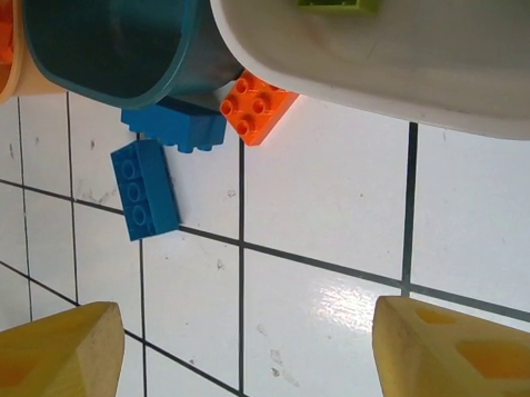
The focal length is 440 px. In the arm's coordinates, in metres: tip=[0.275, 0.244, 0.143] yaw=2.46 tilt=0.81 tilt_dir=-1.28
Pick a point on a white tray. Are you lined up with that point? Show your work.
White tray: pixel (415, 56)
Where the gripper would land if lowered vertically: (440, 225)
Error right in the image ≈ -0.009 m
Error up in the image ≈ 0.074 m
Image right, in the arm's axes = (cos(yaw), sin(yaw)) = (cos(2.46), sin(2.46)) = (-0.777, 0.630)
Image up, in the arm's axes = (-sin(yaw), cos(yaw)) = (-0.630, -0.777)
Move = error right * image right + error up * image up = -0.009 * (-0.777, 0.630) + 0.074 * (-0.630, -0.777) = (-0.040, -0.063) m
New position = tip + move = (0.275, 0.244) + (-0.040, -0.063) = (0.235, 0.181) m
Distance to move = sqrt((-0.040)^2 + (-0.063)^2) = 0.075 m
Lined up (within 0.02 m)? 0.075 >= 0.02, so no
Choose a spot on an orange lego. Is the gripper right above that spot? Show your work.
Orange lego: pixel (259, 106)
Where the gripper would land if lowered vertically: (440, 225)
Error right in the image ≈ -0.088 m
Error up in the image ≈ 0.057 m
Image right, in the arm's axes = (cos(yaw), sin(yaw)) = (cos(2.46), sin(2.46)) = (-0.777, 0.630)
Image up, in the arm's axes = (-sin(yaw), cos(yaw)) = (-0.630, -0.777)
Move = error right * image right + error up * image up = -0.088 * (-0.777, 0.630) + 0.057 * (-0.630, -0.777) = (0.032, -0.100) m
New position = tip + move = (0.275, 0.244) + (0.032, -0.100) = (0.307, 0.144) m
Distance to move = sqrt(0.032^2 + (-0.100)^2) = 0.105 m
Lined up (within 0.02 m)? 0.105 >= 0.02, so no
